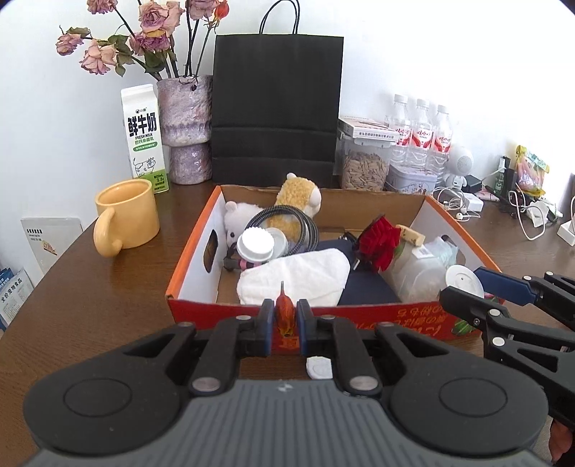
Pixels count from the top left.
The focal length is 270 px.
Q: Can you tell how far point x=299, y=208 is from the camera?
A: about 33.4 cm
Q: Next, the distance between point x=267, y=37 and point x=299, y=208.
A: about 36.3 cm
Q: distance from camera to point x=241, y=164?
A: about 53.9 cm
Q: What's the camera depth reading for point x=287, y=276?
A: about 26.6 cm
